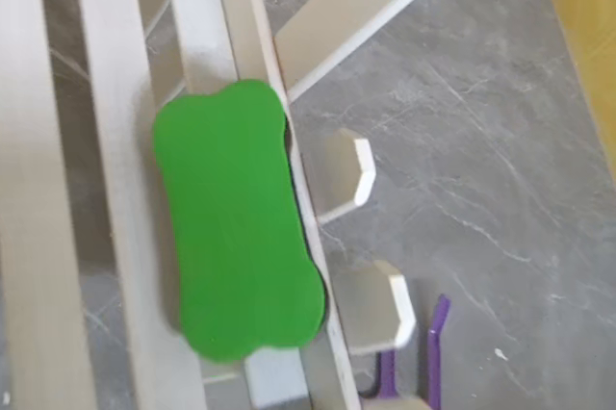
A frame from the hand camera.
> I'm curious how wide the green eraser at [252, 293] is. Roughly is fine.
About 4 cm.
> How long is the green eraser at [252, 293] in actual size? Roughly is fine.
About 7 cm.
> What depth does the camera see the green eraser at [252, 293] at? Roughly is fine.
About 17 cm.
